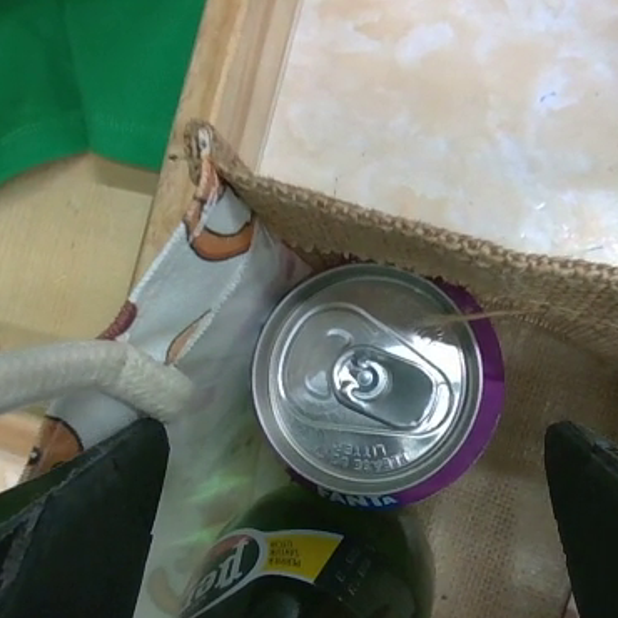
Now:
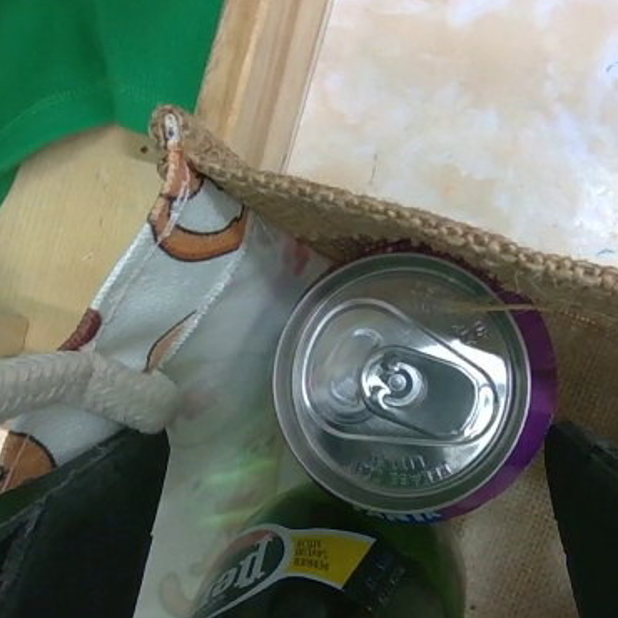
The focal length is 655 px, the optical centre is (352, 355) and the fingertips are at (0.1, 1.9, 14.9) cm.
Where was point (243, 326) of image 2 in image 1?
[238, 327]
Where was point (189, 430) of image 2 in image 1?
[187, 429]
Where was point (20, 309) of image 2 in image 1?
out of view
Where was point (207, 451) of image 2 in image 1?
[199, 451]
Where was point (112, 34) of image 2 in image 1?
[88, 67]
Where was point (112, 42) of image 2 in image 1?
[88, 74]
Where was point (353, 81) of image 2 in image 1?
[313, 111]
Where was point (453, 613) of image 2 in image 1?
[422, 600]
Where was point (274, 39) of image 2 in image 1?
[242, 72]
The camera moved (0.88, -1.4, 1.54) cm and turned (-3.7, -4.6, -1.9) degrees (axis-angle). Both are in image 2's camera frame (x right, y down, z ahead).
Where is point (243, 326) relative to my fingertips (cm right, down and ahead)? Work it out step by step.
In image 1: (238, 327)
Lens distortion: small
With the camera's turn undone = (238, 327) rotated by (3.7, 4.6, 1.9) degrees = (293, 282)
Disparity in x = 293 − 243 = 50 px
Pixels from centre = 293 − 352 = -59 px
Depth = (focal length × move right − pixels from centre × move ahead) / disparity = (655 × 0.88 − (-59) × 1.54) / 50 = (576.4 − (-90.86)) / 50 = 667.26 / 50 = 13.3 cm
Right of the camera = (x − centre x) × depth / focal length = (243 − 352) × 13.3 / 655 = -2.2 cm
Down from the camera = (y − centre y) × depth / focal length = (326 − 355) × 13.3 / 655 = -0.6 cm
From the fingertips = (right, down, depth) − fingertips = (-2.2, -0.6, 13.3) − (0.1, 1.9, 14.9) = (-2.3, -2.5, -1.6) cm
Would closing now pinch that exact spot? no
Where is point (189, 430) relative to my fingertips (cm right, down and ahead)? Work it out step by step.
In image 1: (187, 429)
Lens distortion: small
With the camera's turn undone = (187, 429) rotated by (3.7, 4.6, 1.9) degrees = (241, 381)
Disparity in x = 241 − 189 = 52 px
Pixels from centre = 241 − 352 = -111 px
Depth = (focal length × move right − pixels from centre × move ahead) / disparity = (655 × 0.88 − (-111) × 1.54) / 52 = (576.4 − (-170.94)) / 52 = 747.34 / 52 = 14.4 cm
Right of the camera = (x − centre x) × depth / focal length = (189 − 352) × 14.4 / 655 = -3.6 cm
Down from the camera = (y − centre y) × depth / focal length = (430 − 355) × 14.4 / 655 = 1.6 cm
From the fingertips = (right, down, depth) − fingertips = (-3.6, 1.6, 14.4) − (0.1, 1.9, 14.9) = (-3.7, -0.3, -0.5) cm
Would closing now pinch that exact spot? maybe
